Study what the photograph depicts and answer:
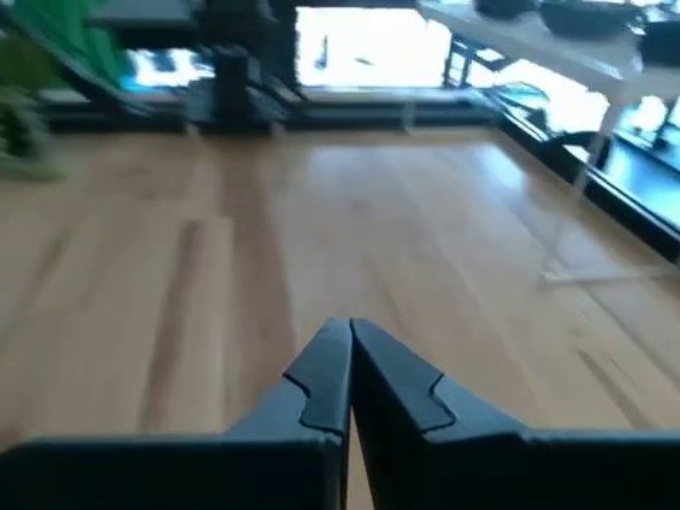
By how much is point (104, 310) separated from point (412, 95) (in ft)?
1.769

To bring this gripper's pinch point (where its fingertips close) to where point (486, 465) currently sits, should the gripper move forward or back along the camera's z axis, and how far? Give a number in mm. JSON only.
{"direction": "back", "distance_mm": 66}

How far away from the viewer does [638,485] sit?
3.7cm

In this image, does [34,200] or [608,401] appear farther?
[34,200]

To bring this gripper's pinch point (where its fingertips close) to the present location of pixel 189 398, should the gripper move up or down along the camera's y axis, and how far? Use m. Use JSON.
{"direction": "down", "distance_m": 0.061}

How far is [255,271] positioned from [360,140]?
29.8 cm

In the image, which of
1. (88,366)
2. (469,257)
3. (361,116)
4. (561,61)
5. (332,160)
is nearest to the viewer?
(88,366)

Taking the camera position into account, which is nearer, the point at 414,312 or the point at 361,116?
the point at 414,312

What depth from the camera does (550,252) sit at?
0.401 meters

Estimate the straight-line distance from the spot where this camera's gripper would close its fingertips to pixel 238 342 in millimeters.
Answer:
197

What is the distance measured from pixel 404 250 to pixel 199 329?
18.1 centimetres

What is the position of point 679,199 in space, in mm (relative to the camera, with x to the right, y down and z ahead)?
(1707, -283, 2427)

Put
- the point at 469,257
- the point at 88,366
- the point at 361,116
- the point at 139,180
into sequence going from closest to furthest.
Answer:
the point at 88,366 < the point at 469,257 < the point at 139,180 < the point at 361,116

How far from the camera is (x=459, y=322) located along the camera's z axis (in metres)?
0.322

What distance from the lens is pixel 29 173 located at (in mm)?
451

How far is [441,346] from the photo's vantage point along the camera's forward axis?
30.2 centimetres

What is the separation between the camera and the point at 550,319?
0.332 metres

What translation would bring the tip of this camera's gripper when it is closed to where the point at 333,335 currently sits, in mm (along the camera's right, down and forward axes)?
(-5, -2, -15)

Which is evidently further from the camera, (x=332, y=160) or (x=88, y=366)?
(x=332, y=160)

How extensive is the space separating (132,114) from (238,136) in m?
0.133

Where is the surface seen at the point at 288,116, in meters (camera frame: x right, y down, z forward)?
(-0.068, -0.178, 0.595)

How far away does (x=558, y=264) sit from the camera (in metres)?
0.389

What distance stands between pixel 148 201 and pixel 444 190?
29.6 centimetres

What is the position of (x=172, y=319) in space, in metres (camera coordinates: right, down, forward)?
(-0.112, 0.043, 0.302)

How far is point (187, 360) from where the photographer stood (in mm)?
275

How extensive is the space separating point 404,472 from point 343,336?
0.031 metres

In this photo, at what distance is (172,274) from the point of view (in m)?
0.341
